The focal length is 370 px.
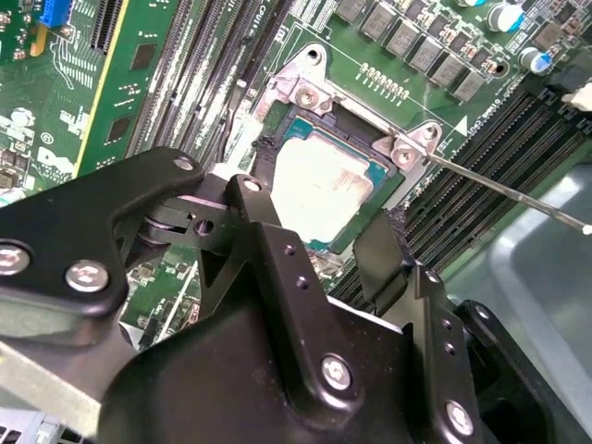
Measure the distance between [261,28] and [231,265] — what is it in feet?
0.284

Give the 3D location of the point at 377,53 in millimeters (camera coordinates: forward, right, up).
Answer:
(134, 31, 61)

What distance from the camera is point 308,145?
147 mm

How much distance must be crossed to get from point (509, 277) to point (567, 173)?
0.171ft

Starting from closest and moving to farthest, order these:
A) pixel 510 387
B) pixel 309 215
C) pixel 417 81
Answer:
pixel 510 387 → pixel 417 81 → pixel 309 215

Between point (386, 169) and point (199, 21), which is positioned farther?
point (386, 169)

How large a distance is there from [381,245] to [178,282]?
0.395 ft

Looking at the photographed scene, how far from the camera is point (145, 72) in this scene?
0.427ft

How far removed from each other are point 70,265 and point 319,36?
112mm

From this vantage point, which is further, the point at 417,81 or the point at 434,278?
the point at 417,81

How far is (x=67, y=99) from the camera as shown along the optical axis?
0.148m

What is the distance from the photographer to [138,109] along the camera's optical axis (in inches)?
5.57

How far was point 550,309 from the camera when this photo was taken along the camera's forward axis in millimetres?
142

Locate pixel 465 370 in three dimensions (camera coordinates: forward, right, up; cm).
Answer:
(8.0, 3.8, -3.3)

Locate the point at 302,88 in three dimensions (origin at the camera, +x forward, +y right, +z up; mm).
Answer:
(136, 3, 49)

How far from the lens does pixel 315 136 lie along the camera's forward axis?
146mm

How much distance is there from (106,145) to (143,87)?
0.084ft

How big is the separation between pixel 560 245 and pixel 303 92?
0.403 ft

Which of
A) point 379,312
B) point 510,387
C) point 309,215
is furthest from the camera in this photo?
point 309,215

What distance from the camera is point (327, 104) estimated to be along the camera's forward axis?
142mm

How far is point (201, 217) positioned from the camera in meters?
0.099

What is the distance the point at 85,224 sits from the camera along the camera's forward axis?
0.069 m

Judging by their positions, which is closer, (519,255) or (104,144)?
(104,144)
